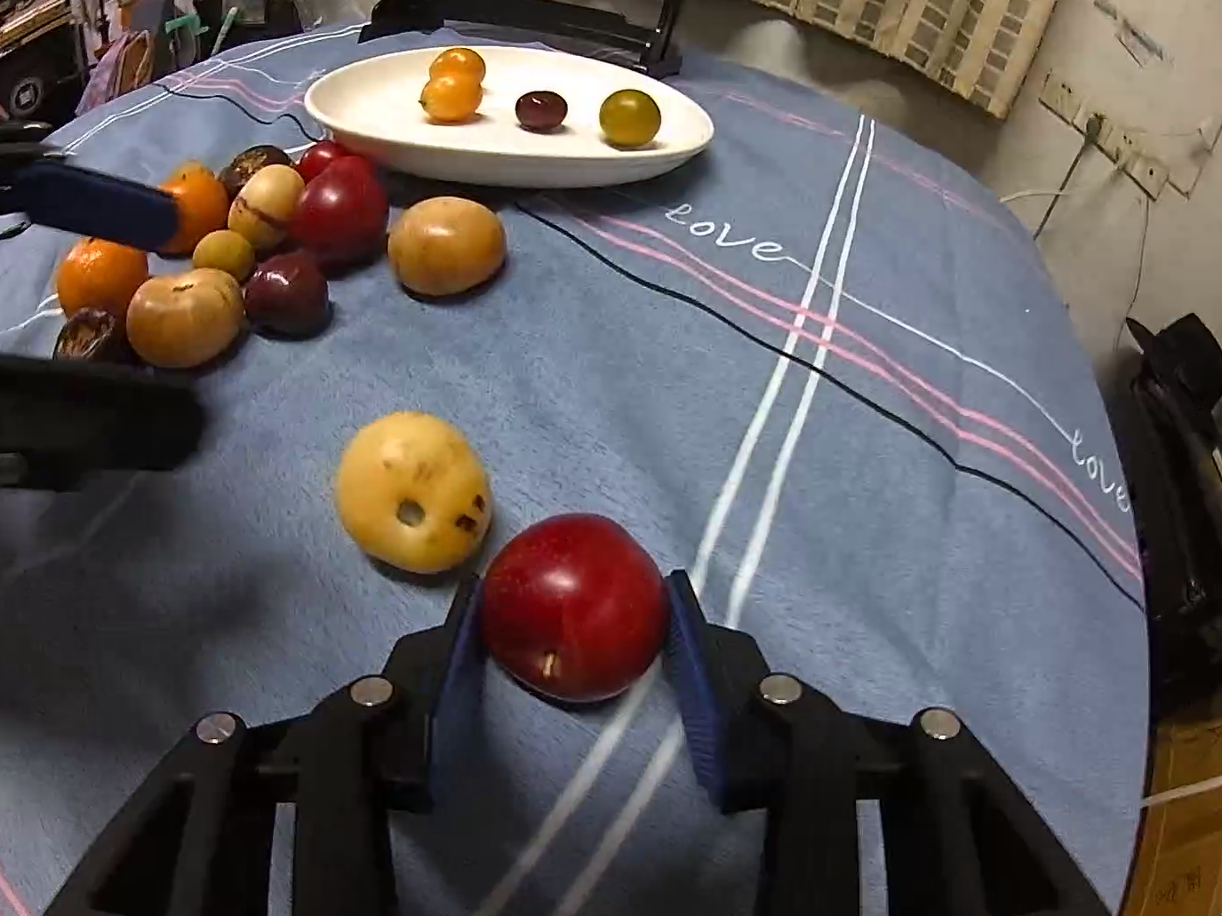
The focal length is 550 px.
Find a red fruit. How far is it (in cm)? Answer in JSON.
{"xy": [573, 596], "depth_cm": 10.1}
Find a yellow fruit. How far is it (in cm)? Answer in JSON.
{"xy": [410, 488], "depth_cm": 11.1}
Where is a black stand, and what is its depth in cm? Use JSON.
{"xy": [410, 6], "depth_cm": 48.7}
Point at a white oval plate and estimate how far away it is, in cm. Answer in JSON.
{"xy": [365, 103], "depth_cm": 29.6}
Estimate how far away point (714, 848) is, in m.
0.094
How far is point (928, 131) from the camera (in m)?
0.784
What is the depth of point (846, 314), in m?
0.223
